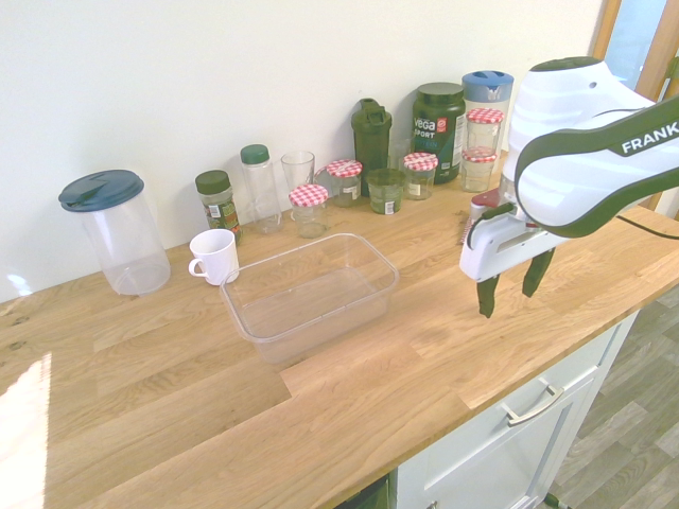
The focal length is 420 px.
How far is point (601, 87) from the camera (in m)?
0.409
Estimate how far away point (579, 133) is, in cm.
34.7
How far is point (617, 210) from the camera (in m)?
0.343
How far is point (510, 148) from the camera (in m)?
0.493
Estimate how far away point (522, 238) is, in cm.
54.3
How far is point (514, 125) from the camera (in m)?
0.476
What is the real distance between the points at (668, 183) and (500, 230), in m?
0.207
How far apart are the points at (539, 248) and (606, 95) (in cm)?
21.9
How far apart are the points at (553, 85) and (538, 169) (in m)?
0.115
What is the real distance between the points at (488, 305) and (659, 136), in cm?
34.3
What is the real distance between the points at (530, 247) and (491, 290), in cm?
7.7
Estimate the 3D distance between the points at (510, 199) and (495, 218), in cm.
2.9
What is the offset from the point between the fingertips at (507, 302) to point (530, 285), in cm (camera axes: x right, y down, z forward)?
3.6, -2.6, 0.1
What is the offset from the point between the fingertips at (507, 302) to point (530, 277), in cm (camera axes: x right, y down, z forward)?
3.4, -3.9, -0.5
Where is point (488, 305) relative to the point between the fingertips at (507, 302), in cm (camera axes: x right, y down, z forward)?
-4.3, 0.0, -3.9
